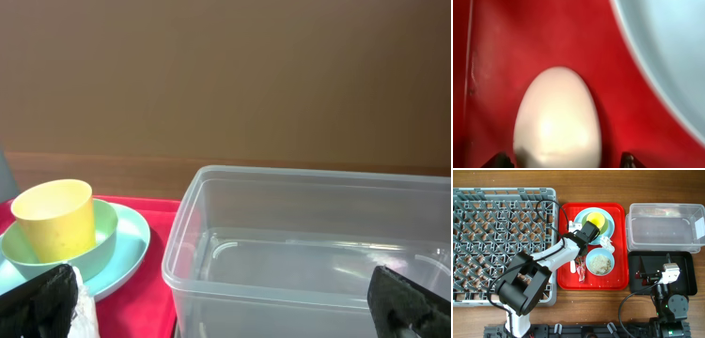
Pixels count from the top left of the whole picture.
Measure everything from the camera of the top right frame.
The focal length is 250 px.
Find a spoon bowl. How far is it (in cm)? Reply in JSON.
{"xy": [555, 123], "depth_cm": 9.3}
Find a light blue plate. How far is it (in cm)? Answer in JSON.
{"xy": [704, 54], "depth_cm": 8.7}
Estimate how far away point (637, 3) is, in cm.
8.8
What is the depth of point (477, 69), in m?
0.107
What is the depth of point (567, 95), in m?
0.096
